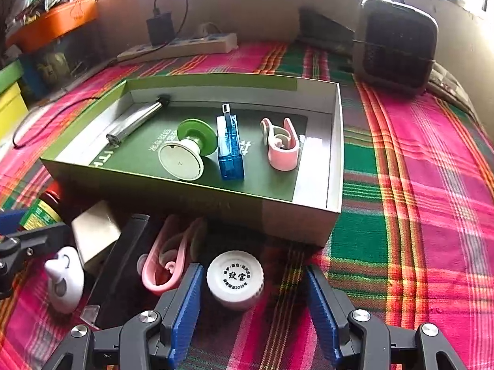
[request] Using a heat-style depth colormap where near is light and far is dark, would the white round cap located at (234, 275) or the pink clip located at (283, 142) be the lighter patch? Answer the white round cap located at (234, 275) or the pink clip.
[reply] the white round cap
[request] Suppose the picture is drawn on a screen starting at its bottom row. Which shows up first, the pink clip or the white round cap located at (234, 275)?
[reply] the white round cap
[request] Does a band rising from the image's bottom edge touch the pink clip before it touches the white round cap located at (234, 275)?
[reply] no
